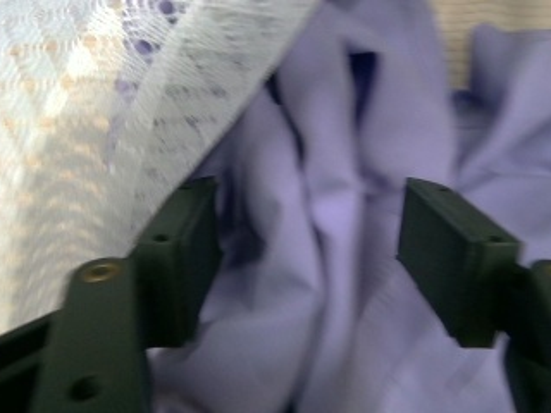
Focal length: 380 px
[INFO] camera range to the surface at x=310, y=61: 4.4 inches.
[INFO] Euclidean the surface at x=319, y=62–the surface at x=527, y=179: 4.4 inches.
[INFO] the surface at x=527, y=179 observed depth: 6.2 inches.
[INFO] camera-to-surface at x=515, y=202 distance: 6.1 inches.
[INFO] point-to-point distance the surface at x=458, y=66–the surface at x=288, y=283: 5.7 inches.
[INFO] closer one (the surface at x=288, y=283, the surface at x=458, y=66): The surface at x=288, y=283.
